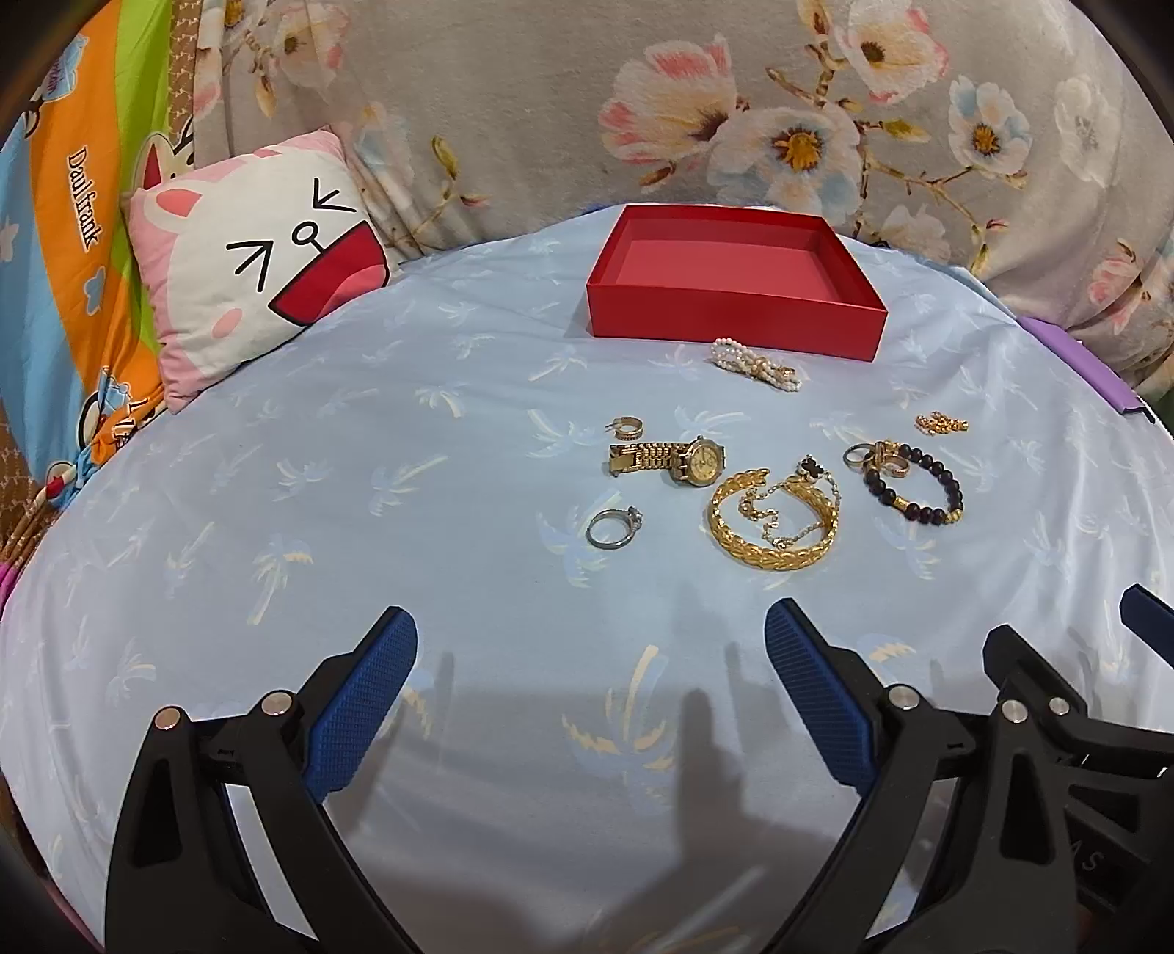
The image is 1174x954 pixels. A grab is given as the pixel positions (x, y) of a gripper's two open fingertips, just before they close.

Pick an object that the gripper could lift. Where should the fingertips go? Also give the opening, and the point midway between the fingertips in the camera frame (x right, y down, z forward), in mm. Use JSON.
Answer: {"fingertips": [[665, 506], [690, 432]], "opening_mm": 61, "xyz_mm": [45, -6, 220]}

